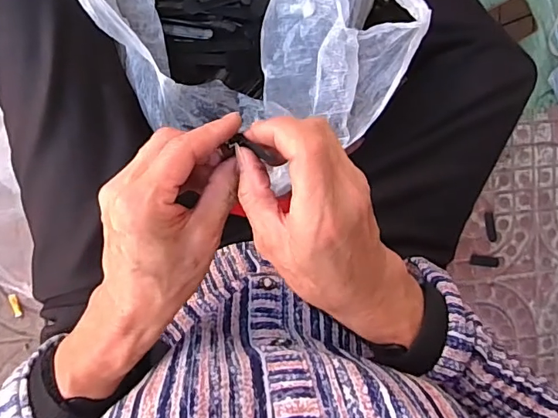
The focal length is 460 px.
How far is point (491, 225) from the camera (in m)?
0.86
